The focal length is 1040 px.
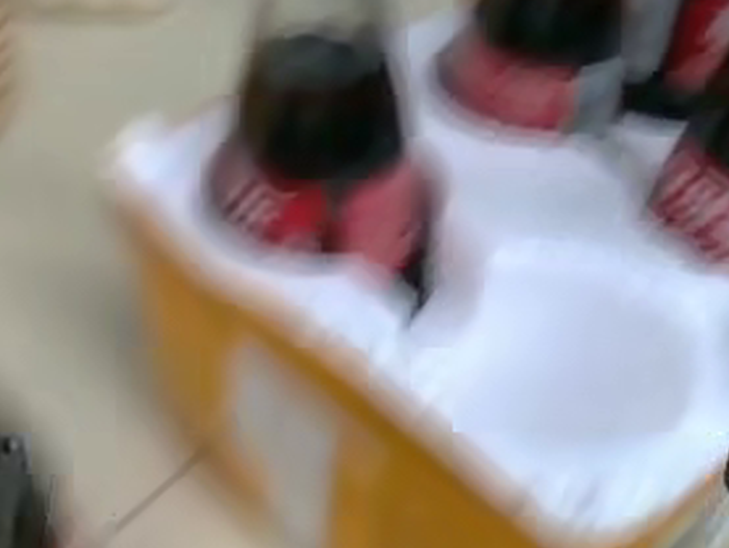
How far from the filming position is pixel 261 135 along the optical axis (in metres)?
0.256

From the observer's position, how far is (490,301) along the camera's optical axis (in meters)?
0.259

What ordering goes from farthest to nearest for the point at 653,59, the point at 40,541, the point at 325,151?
the point at 653,59 → the point at 325,151 → the point at 40,541

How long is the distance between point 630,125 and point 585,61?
0.067 metres

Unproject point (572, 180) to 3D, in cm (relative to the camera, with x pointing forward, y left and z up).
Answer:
(29.7, -5.7, 2.5)

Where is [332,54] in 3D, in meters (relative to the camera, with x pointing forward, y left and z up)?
(0.250, 0.008, 0.051)

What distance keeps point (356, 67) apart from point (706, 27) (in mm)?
154

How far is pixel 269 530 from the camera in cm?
31.0

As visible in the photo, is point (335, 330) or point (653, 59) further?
point (653, 59)

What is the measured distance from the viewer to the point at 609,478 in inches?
8.34

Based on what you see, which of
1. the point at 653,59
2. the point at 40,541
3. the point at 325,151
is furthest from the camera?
the point at 653,59

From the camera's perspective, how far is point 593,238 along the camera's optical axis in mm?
280

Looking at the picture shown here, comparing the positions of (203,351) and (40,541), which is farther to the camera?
(203,351)

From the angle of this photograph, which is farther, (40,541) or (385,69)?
(385,69)

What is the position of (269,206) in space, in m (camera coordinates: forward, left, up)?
(0.260, 0.024, 0.016)

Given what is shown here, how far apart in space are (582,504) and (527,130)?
13.8 cm

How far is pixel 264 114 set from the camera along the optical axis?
254 mm

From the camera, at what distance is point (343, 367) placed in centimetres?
23.1

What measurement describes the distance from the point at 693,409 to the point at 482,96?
0.122 meters

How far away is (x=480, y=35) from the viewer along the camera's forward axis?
312 mm

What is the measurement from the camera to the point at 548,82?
12.06 inches

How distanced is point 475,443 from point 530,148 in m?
0.121

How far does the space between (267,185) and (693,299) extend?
0.107 metres
